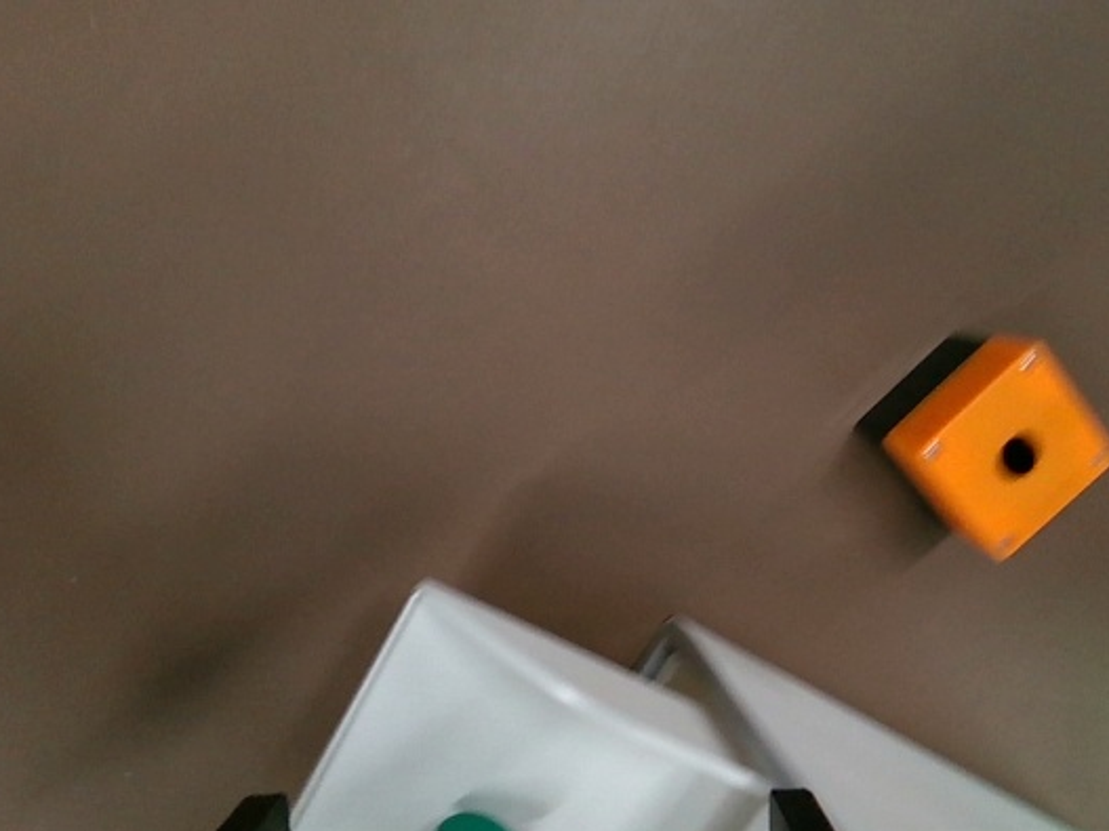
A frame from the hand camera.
Q: Estimate the orange box's real width, not how big it looks in the image.
A: About 8.3 cm across.
